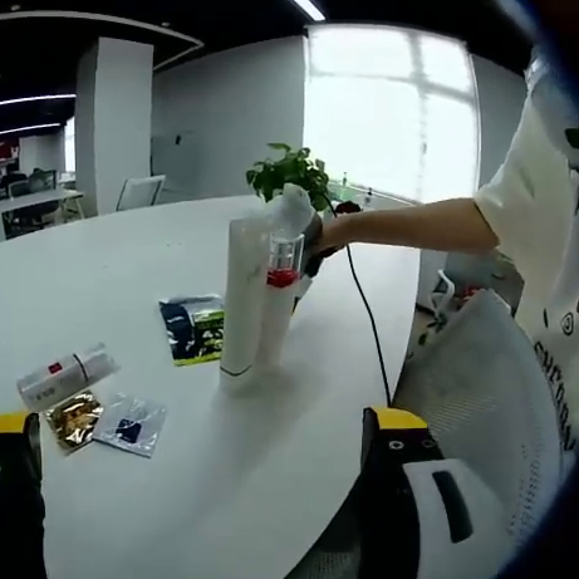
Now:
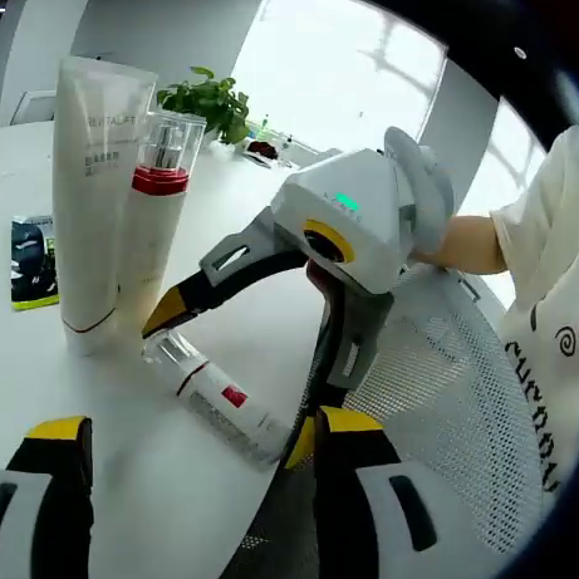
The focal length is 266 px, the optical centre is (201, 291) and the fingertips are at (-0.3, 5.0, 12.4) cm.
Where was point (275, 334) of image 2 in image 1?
[362, 369]
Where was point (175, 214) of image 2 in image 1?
[292, 296]
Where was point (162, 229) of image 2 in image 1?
[285, 308]
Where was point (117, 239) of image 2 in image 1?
[259, 318]
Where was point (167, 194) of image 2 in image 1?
[286, 285]
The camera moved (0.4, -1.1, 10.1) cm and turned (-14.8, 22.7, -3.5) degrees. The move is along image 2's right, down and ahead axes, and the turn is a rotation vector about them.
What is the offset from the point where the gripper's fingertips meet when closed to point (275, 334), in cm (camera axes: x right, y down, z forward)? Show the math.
Match in image 1: (362, 369)
Lens distortion: too large to triangulate
Depth ≈ 26.4 cm
Right of the camera ≈ 7.6 cm
Down from the camera ≈ 4.5 cm
From the fingertips = (right, down, depth) - fingertips = (7.6, 4.5, 26.4) - (-0.3, 5.0, 12.4) = (7.9, -0.5, 14.0) cm
If I closed now, would that point be between the fingertips? no
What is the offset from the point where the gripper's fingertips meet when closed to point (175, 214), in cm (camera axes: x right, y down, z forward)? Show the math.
Match in image 1: (292, 296)
Lens distortion: too large to triangulate
Depth ≈ 16.6 cm
Right of the camera ≈ -1.7 cm
Down from the camera ≈ -5.0 cm
From the fingertips = (right, down, depth) - fingertips = (-1.7, -5.0, 16.6) - (-0.3, 5.0, 12.4) = (-1.4, -10.0, 4.2) cm
If I closed now, would that point be between the fingertips? no
